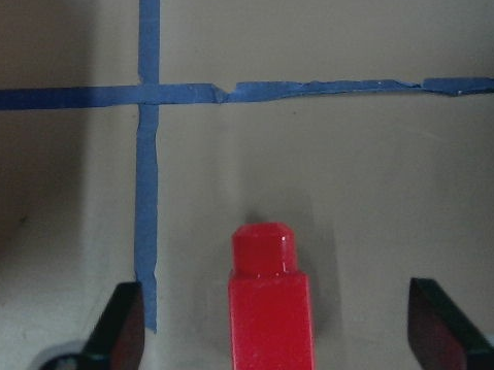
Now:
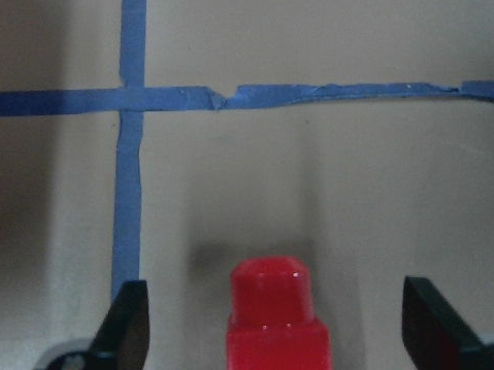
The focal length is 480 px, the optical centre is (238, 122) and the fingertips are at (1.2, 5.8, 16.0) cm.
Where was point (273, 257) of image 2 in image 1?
[266, 223]
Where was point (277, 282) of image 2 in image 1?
[268, 241]
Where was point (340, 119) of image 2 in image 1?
[322, 110]
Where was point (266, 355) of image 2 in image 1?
[259, 297]
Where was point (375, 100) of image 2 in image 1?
[351, 95]
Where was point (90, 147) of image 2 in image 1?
[114, 135]
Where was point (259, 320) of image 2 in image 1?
[253, 270]
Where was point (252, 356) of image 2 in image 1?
[247, 298]
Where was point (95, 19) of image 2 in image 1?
[117, 25]
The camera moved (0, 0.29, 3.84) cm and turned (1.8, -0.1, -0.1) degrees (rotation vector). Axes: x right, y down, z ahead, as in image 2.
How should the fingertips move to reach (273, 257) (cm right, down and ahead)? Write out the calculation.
In image 1: (266, 223)
Lens distortion: small
Corrected for the turn = (266, 223) rotated by (-1.8, 0.1, 0.1) degrees = (267, 239)
Shift in y = 239 - 257 = -18 px
Pixels from centre = 239 - 122 = 117 px
Depth = (focal length · move down - pixels from centre · move ahead) / shift = (480 · 0.29 - 117 · 3.84) / (-18) = (139.2 - 449.28) / (-18) = -310.08 / (-18) = 17.2 cm
Right of the camera = (x - centre x) · depth / focal length = (273 - 238) · 17.2 / 480 = 1.3 cm
Down from the camera = (y - centre y) · depth / focal length = (257 - 122) · 17.2 / 480 = 4.8 cm
Offset = (right, down, depth) - fingertips = (1.3, 4.8, 17.2) - (1.2, 5.8, 16.0) = (0.1, -1.0, 1.2) cm
If I closed now, would that point be between the fingertips? maybe
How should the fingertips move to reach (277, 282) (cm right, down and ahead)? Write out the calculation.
In image 1: (268, 241)
Lens distortion: small
Corrected for the turn = (268, 241) rotated by (-1.8, 0.1, 0.1) degrees = (269, 257)
Shift in y = 257 - 282 = -25 px
Pixels from centre = 257 - 122 = 135 px
Depth = (focal length · move down - pixels from centre · move ahead) / shift = (480 · 0.29 - 135 · 3.84) / (-25) = (139.2 - 518.4) / (-25) = -379.2 / (-25) = 15.2 cm
Right of the camera = (x - centre x) · depth / focal length = (277 - 238) · 15.2 / 480 = 1.2 cm
Down from the camera = (y - centre y) · depth / focal length = (282 - 122) · 15.2 / 480 = 5.1 cm
Offset = (right, down, depth) - fingertips = (1.2, 5.1, 15.2) - (1.2, 5.8, 16.0) = (0.0, -0.7, -0.8) cm
If I closed now, would that point be between the fingertips? yes
